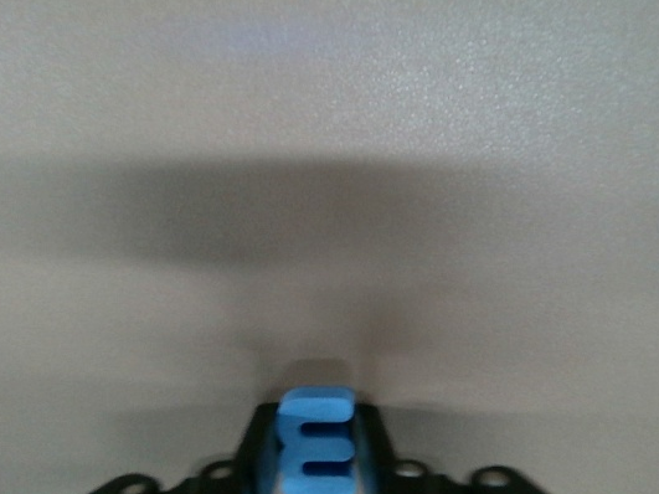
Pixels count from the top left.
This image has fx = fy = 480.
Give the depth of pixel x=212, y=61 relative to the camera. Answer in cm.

13cm.

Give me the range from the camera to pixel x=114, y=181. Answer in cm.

14cm.

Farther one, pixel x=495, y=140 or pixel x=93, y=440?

Pixel x=93, y=440.

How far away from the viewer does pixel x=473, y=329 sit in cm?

14cm.

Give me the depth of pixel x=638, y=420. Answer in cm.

14cm.

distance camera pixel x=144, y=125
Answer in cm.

14cm.

